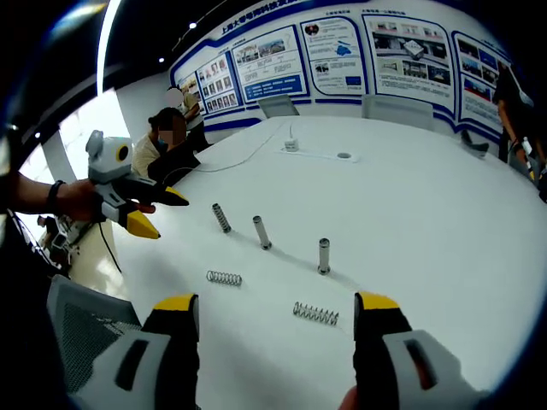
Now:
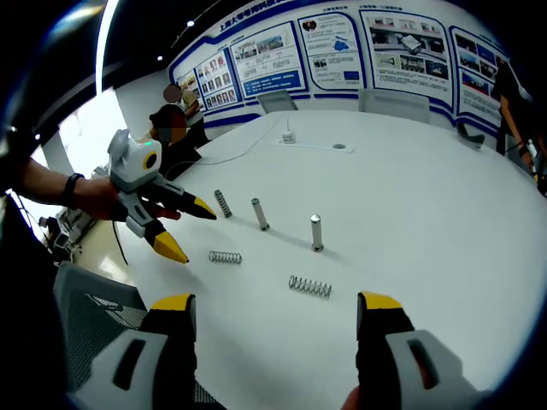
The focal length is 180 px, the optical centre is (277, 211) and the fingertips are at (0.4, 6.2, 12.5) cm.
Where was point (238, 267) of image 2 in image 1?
[237, 289]
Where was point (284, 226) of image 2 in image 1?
[288, 245]
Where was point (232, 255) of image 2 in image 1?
[232, 277]
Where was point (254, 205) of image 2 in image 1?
[255, 223]
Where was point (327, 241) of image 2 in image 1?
[333, 263]
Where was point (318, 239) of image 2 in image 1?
[325, 262]
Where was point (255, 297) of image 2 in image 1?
[256, 323]
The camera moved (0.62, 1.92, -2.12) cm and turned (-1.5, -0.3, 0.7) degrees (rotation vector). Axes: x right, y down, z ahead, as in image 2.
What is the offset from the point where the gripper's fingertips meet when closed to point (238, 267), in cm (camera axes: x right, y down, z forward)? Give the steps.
Same point in image 1: (237, 289)
Lens distortion: too large to triangulate
Depth ≈ 24.5 cm
Right of the camera ≈ -5.6 cm
Down from the camera ≈ 8.0 cm
From the fingertips = (right, down, depth) − fingertips = (-5.6, 8.0, 24.5) − (0.4, 6.2, 12.5) = (-6.0, 1.8, 12.0) cm
Between the fingers? no
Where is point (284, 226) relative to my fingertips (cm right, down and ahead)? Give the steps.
Same point in image 1: (288, 245)
Lens distortion: small
Corrected for the turn = (288, 245) rotated by (1.5, 0.3, -0.7) degrees = (289, 240)
Shift in y = 240 − 226 = 14 px
Pixels from centre = 240 − 211 = 29 px
Depth = (focal length × move down − pixels from centre × move ahead) / shift = (180 × 1.92 − 29 × (-2.12)) / 14 = (345.6 − (-61.48)) / 14 = 407.08 / 14 = 29.1 cm
Right of the camera = (x − centre x) × depth / focal length = (284 − 277) × 29.1 / 180 = 1.1 cm
Down from the camera = (y − centre y) × depth / focal length = (226 − 211) × 29.1 / 180 = 2.4 cm
From the fingertips = (right, down, depth) − fingertips = (1.1, 2.4, 29.1) − (0.4, 6.2, 12.5) = (0.7, -3.8, 16.6) cm
Between the fingers? no
